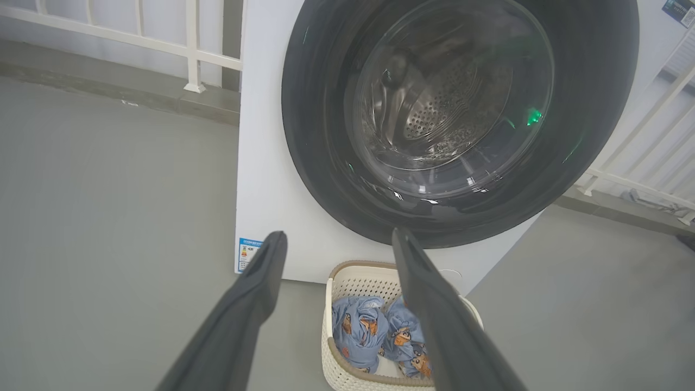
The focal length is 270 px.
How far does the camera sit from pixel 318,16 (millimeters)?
283
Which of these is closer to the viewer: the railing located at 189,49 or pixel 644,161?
railing located at 189,49
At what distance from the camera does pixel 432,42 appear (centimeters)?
35.9
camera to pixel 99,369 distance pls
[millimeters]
385
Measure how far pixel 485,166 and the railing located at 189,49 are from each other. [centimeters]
99.8
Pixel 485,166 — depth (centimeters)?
46.1
